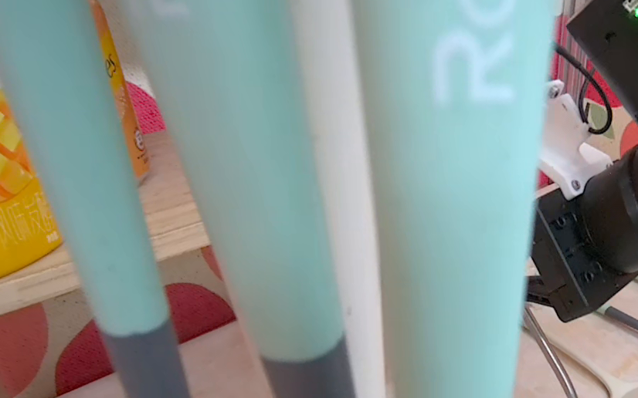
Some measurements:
**What depth would a depth sensor at the camera report for the point at (28, 197)?**
29.6 cm

**Of the point at (571, 391) and the point at (76, 237), which has the smaller depth?**
The point at (76, 237)

**Could you estimate how far the point at (511, 331) is from the camera?**
4.7 cm

**Looking at this photo, what's the depth of the point at (120, 358)?**
7.9 cm

**distance from camera to the point at (619, 222)?**
21.9 cm

**What's the straight distance from the point at (120, 358) over to the point at (619, 222)?**
21.8 cm

